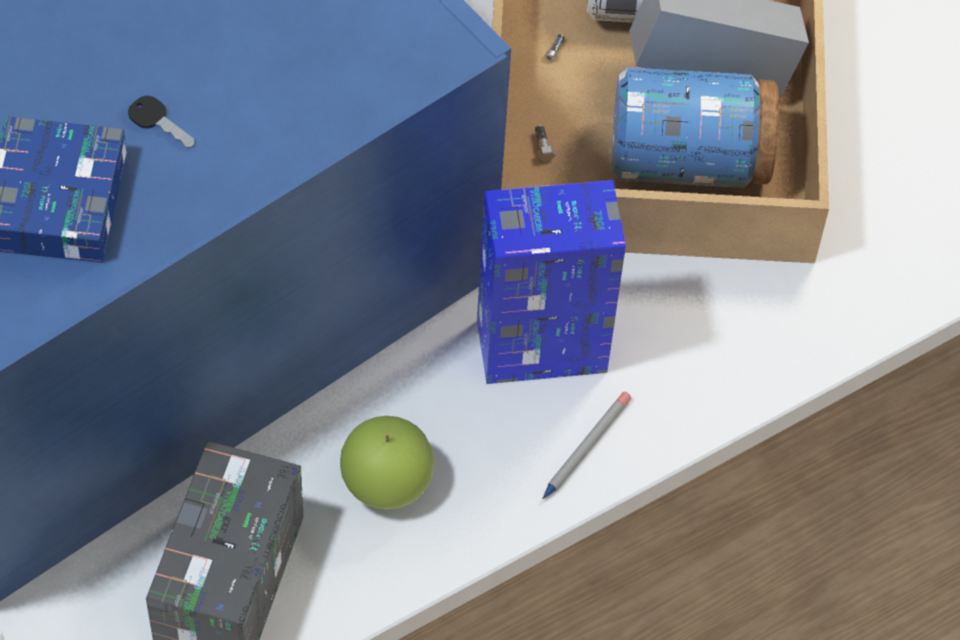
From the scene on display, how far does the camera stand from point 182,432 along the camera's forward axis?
186.0 centimetres

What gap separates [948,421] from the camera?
2801 mm

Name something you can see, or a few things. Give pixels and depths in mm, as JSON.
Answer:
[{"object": "box", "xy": [549, 281], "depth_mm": 1856}, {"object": "block", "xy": [720, 37], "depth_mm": 2045}]

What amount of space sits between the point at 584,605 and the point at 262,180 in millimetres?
1053

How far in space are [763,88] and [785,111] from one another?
0.096 meters

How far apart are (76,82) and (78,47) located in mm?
30

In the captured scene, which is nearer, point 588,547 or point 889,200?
point 889,200

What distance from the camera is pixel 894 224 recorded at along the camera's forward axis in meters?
2.058

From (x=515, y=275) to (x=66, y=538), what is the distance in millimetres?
368

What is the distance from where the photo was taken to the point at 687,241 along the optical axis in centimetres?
201.8

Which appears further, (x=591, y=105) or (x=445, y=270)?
(x=591, y=105)

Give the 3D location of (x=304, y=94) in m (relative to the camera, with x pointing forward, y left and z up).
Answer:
(1.760, 0.118, 0.151)

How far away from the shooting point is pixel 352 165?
1.749m

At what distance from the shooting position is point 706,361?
1985 mm

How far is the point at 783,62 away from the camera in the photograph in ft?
6.782

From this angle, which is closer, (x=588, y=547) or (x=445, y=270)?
(x=445, y=270)

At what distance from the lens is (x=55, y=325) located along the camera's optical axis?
1658 millimetres

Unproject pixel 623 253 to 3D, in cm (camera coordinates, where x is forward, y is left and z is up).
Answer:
(183.7, -10.0, 4.7)
